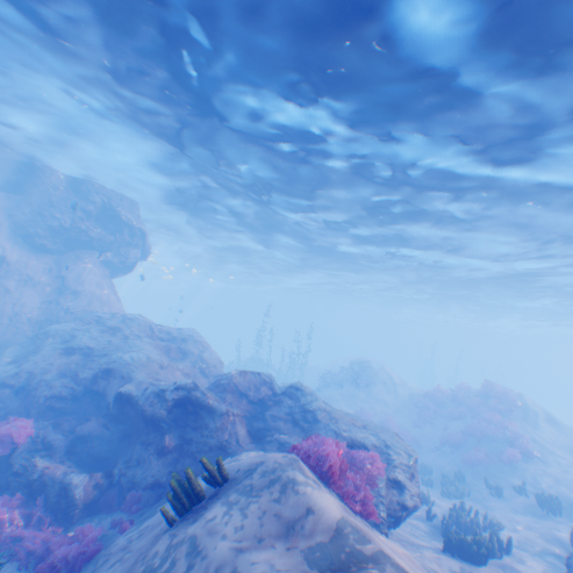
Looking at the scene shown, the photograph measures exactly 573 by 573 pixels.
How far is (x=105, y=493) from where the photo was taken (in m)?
9.87

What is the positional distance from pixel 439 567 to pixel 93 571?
730cm

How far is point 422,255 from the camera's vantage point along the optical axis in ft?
84.5

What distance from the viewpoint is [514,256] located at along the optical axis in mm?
22449

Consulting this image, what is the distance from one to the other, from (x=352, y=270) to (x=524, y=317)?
92.0 ft

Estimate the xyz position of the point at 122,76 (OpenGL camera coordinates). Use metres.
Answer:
(-4.91, 6.34, -12.43)

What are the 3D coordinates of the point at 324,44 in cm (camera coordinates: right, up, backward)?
(99, 581, -950)

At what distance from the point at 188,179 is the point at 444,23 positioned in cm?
1423

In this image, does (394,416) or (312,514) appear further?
(394,416)

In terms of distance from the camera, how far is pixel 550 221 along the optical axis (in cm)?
1662

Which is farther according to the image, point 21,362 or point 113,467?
point 21,362

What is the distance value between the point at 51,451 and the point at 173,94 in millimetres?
11274

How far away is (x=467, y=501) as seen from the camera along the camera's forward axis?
1563 cm

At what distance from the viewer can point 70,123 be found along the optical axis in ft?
53.4

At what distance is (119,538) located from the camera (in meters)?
7.65

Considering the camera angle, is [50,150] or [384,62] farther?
[50,150]

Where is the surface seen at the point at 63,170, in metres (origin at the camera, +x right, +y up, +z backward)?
(-11.91, 6.15, -21.87)

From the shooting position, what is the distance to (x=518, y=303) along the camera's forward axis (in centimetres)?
3743

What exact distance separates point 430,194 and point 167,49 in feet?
36.7

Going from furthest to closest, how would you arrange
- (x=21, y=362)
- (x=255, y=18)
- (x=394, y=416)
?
(x=394, y=416)
(x=21, y=362)
(x=255, y=18)

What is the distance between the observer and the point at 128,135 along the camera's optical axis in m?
16.3

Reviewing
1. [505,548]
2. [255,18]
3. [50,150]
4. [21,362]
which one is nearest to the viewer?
[255,18]

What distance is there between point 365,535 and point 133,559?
3.94 metres
